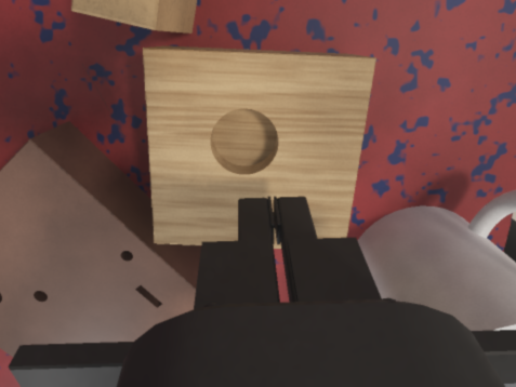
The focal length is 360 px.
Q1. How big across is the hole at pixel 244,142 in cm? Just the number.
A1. 3.0

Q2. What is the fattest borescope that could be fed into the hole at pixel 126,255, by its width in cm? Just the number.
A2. 0.6

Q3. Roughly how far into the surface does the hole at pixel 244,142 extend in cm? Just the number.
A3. 1.2

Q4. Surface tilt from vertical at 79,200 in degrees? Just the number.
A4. 90

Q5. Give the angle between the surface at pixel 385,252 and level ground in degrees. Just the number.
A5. 90

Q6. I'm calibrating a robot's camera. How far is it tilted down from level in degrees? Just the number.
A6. 66

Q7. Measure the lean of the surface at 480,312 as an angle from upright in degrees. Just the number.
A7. 0

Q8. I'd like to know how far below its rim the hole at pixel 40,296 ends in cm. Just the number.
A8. 0.6

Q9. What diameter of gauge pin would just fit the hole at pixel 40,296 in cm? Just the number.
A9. 0.7

